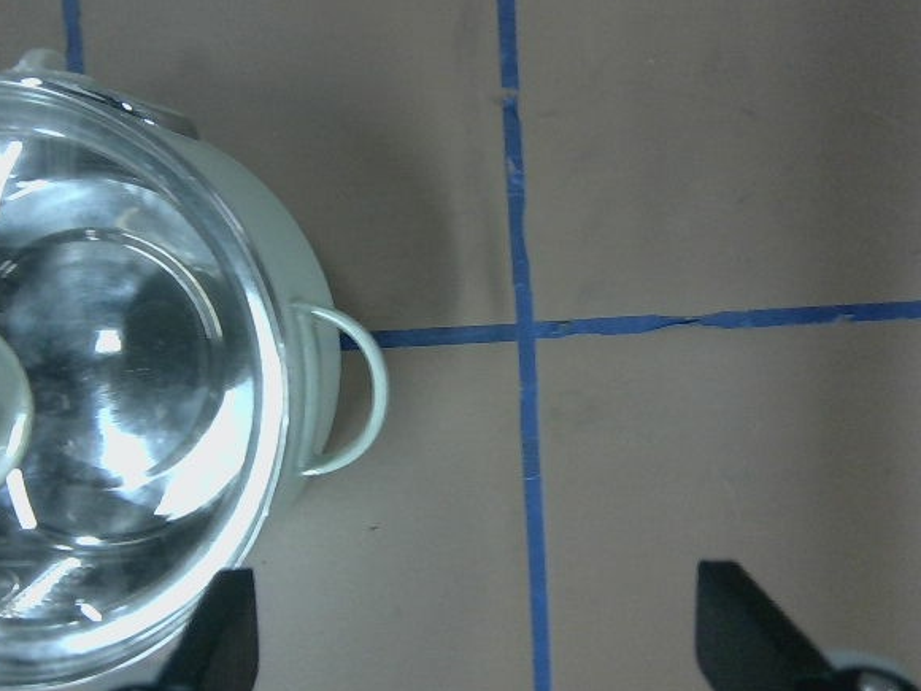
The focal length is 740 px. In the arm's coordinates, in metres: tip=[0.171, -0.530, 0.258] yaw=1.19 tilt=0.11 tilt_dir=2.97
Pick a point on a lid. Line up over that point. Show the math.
Lid: at (61, 229)
Going straight down, the gripper lands at: (450, 417)
Error right in the image ~ -0.191 m
Error up in the image ~ 0.106 m
Image right, in the arm's axes = (cos(yaw), sin(yaw)) = (cos(1.19), sin(1.19)) = (0.372, 0.928)
Image up, in the arm's axes = (-sin(yaw), cos(yaw)) = (-0.928, 0.372)
Move = error right * image right + error up * image up = -0.191 * (0.372, 0.928) + 0.106 * (-0.928, 0.372) = (-0.169, -0.138) m
Target = tip + move = (0.171, -0.530) + (-0.169, -0.138) = (0.002, -0.668) m
Distance to move = sqrt((-0.169)**2 + (-0.138)**2) = 0.218 m
Lined up already (within 0.02 m)? 0.218 >= 0.02, so no
